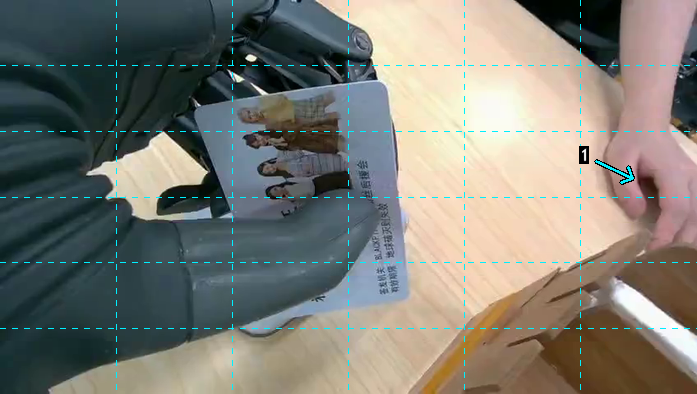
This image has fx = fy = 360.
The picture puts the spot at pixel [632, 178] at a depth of 34.7 centimetres.
